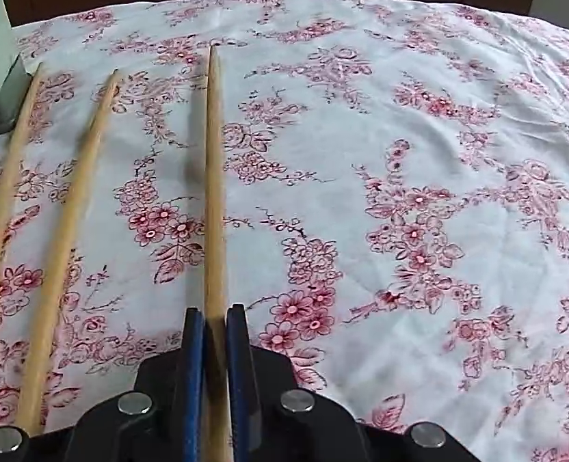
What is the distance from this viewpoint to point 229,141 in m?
0.18

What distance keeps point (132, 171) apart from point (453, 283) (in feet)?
0.44

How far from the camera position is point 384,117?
20.5cm

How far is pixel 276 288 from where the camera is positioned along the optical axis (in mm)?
138

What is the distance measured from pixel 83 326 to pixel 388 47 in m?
0.24

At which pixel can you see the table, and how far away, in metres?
(490,181), 0.181 metres

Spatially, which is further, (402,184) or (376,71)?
(376,71)

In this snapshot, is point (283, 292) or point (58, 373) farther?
point (283, 292)

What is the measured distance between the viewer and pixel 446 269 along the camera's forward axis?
147 mm

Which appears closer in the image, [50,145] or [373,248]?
[373,248]

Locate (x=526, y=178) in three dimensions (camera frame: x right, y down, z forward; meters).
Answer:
(0.122, -0.024, 0.185)

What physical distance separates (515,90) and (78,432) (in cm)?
28.7

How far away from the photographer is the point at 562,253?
0.15 metres

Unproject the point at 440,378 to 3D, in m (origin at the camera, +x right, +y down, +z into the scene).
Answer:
(0.050, 0.046, 0.121)

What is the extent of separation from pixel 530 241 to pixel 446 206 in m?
0.04

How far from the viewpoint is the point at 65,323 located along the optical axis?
122 millimetres

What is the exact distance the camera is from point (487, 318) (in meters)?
0.14

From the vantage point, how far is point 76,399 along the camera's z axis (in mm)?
108
